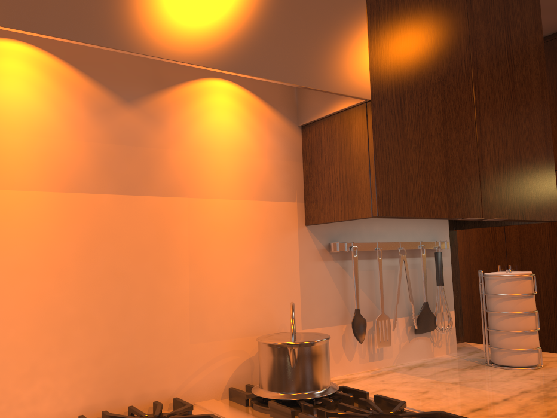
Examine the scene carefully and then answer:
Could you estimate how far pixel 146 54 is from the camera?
104 centimetres

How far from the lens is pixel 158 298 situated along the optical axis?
1.32 metres

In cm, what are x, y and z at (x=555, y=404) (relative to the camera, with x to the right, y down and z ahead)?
(65, 46, 123)

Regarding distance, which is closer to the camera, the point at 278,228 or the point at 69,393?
the point at 69,393

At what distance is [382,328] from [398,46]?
853 millimetres

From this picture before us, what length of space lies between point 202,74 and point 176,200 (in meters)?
0.36

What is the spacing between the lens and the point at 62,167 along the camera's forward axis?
1224 millimetres

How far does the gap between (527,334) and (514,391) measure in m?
0.32

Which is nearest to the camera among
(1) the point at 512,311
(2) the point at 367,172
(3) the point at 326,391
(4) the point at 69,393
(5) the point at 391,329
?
(4) the point at 69,393

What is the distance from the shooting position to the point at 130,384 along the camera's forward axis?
49.7 inches

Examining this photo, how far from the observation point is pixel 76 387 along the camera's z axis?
1194 mm

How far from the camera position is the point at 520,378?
1500 millimetres

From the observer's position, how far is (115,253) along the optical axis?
1273 millimetres

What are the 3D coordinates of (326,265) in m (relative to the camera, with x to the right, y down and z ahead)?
(0.15, 0.17, 1.63)

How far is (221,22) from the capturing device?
3.74ft

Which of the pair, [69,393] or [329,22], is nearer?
[69,393]

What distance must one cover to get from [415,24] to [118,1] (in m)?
0.87

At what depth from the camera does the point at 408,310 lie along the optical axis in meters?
1.81

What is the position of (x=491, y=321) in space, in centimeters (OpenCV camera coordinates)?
(68, 36, 169)

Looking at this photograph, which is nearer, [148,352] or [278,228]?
[148,352]

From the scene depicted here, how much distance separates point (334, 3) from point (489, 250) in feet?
8.59

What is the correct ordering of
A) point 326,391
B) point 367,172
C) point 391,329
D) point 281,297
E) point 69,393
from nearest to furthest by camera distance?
1. point 69,393
2. point 326,391
3. point 367,172
4. point 281,297
5. point 391,329

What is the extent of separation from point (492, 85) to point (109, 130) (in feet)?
3.90
